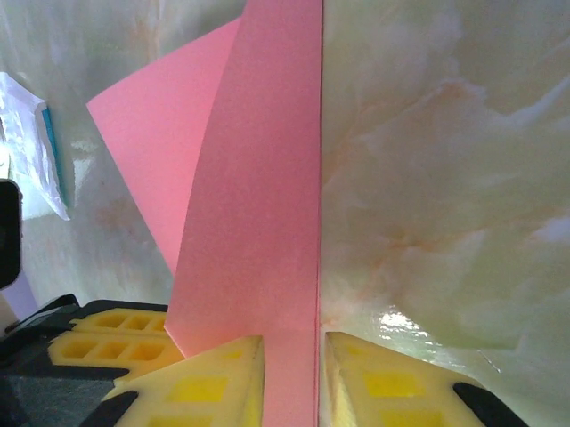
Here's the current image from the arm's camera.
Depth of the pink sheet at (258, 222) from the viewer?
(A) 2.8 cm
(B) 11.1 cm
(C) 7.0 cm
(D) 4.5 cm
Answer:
B
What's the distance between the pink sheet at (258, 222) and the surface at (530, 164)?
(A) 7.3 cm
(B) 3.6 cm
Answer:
A
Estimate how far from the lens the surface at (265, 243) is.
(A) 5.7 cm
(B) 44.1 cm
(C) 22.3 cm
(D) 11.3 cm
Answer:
D
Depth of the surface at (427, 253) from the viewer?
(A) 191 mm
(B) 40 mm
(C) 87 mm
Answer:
C
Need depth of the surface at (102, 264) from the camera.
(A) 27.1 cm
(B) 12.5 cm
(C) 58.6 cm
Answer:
A
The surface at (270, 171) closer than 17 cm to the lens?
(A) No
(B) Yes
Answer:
B
